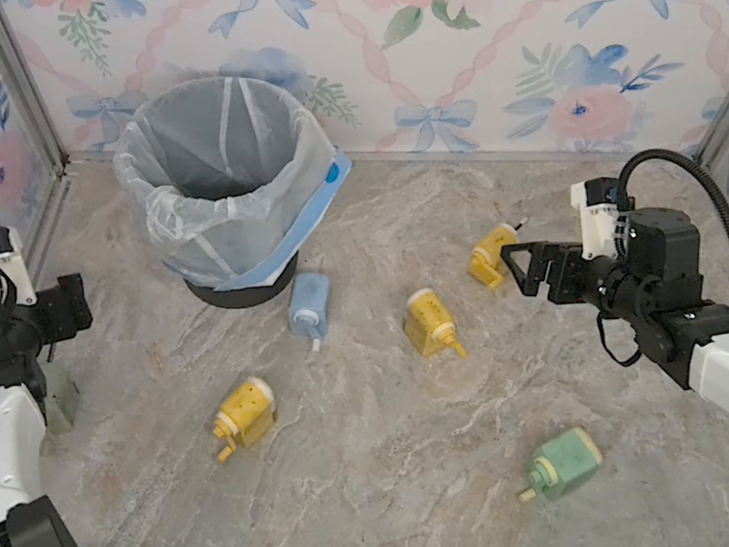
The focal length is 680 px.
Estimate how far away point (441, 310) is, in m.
0.94
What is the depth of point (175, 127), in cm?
92.9
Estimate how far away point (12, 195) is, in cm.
113.0
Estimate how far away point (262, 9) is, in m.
1.04
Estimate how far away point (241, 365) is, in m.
0.97
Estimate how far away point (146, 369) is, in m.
0.97
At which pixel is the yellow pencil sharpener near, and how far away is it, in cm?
(246, 417), 84.8 cm
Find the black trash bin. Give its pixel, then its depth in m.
(228, 300), 1.034 m
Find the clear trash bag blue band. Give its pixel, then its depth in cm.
(239, 173), 103.1 cm
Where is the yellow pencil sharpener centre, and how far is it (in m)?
(428, 324), 0.932 m
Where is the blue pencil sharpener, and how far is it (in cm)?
(311, 294), 95.9 cm
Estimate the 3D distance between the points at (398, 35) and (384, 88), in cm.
10.7
